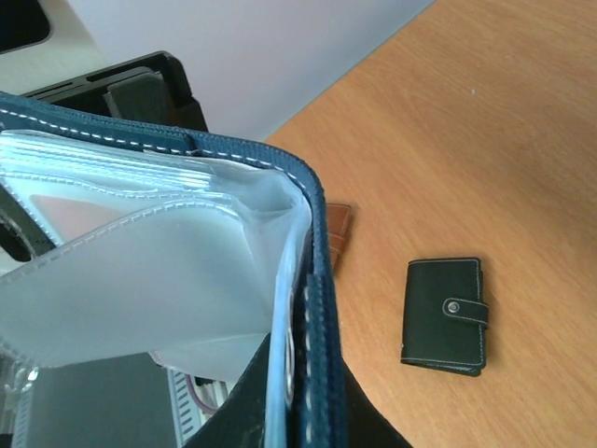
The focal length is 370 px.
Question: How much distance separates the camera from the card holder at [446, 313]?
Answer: From the look of it, the card holder at [446, 313] is 13.6in from the camera.

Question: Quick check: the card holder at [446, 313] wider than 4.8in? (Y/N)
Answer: N

